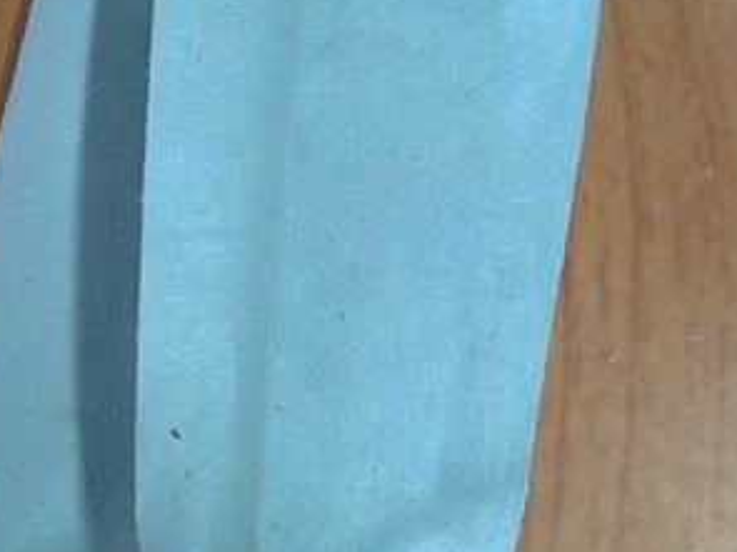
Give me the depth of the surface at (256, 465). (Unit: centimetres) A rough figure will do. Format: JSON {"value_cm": 11}
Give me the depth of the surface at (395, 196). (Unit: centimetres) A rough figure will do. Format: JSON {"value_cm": 12}
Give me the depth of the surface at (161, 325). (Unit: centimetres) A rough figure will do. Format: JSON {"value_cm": 12}
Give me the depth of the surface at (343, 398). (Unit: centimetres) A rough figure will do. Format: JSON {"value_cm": 12}
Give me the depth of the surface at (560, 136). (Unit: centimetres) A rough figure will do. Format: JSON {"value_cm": 13}
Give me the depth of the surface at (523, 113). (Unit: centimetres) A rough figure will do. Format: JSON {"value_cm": 13}
